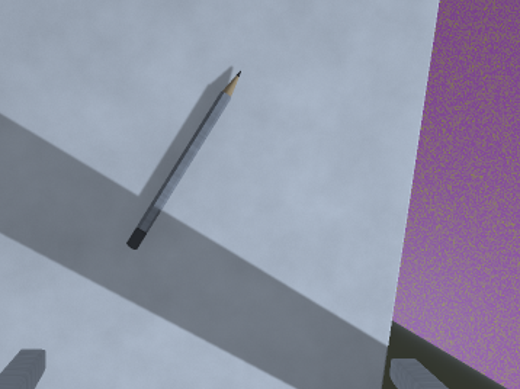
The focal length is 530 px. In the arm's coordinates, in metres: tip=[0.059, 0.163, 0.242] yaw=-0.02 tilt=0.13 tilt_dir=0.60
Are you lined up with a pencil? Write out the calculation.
Pencil: at (182, 164)
Where the gripper would land: (165, 245)
Error right in the picture ≈ 0.009 m
Error up in the picture ≈ 0.054 m
Picture right, in the arm's axes = (cos(yaw), sin(yaw)) = (cos(-0.02), sin(-0.02)) = (1.000, -0.020)
Picture up, in the arm's axes = (-sin(yaw), cos(yaw)) = (0.020, 1.000)
Move = error right × picture right + error up × picture up = 0.009 × (1.000, -0.020) + 0.054 × (0.020, 1.000) = (0.010, 0.054) m
Goal = tip + move = (0.059, 0.163) + (0.010, 0.054) = (0.069, 0.217) m
Distance to move = √(0.010² + 0.054²) = 0.055 m
Lined up (within 0.02 m)? 0.055 ≥ 0.02, so no
